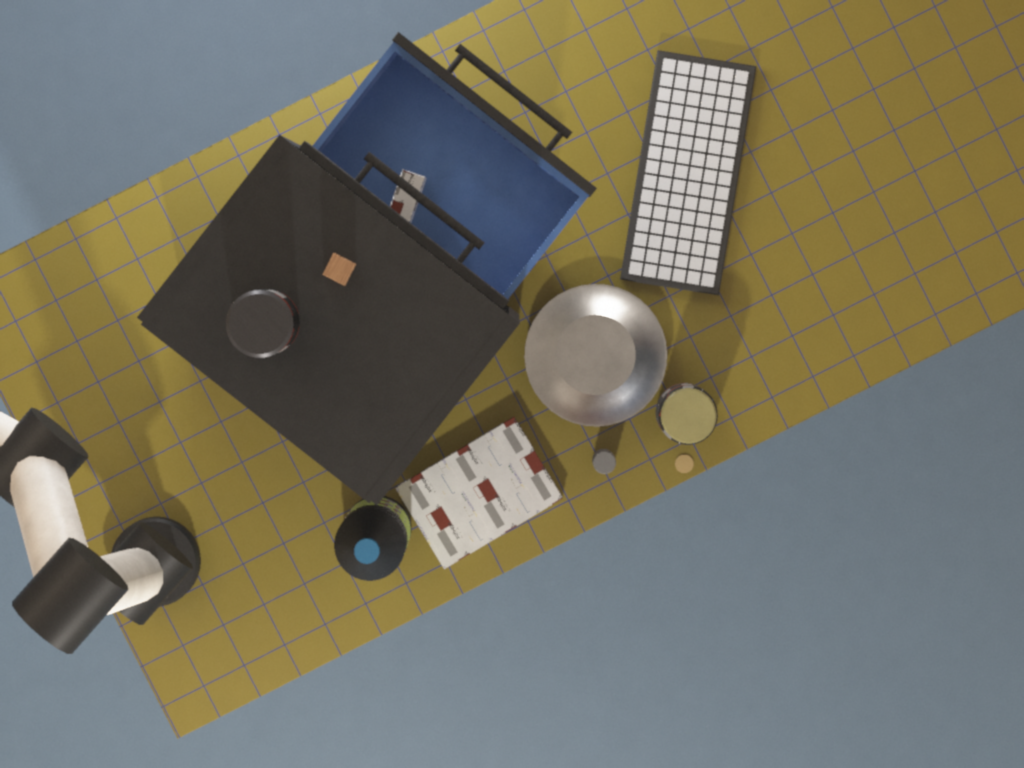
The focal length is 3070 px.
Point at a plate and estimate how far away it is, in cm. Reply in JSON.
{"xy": [595, 355], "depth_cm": 400.4}
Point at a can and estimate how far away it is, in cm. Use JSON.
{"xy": [262, 323], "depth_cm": 335.9}
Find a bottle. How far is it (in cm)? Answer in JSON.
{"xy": [373, 539], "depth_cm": 372.3}
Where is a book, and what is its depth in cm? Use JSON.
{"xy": [479, 492], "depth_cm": 399.0}
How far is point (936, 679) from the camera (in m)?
4.690
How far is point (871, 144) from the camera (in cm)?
399.7
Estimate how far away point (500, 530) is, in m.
3.992
